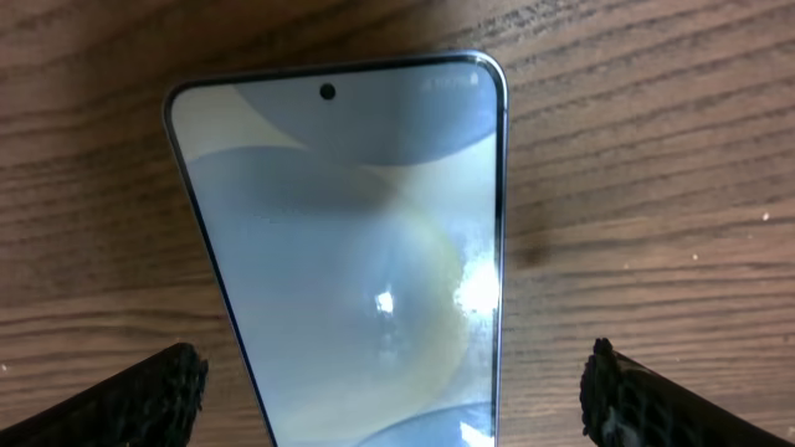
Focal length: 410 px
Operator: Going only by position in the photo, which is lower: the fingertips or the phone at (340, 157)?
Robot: The fingertips
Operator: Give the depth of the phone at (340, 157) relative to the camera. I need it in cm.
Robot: 9.2cm
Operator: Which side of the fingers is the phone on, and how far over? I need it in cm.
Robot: 1.2cm left
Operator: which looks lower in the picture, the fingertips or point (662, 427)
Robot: Point (662, 427)
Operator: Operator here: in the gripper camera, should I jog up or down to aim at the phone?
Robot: Up
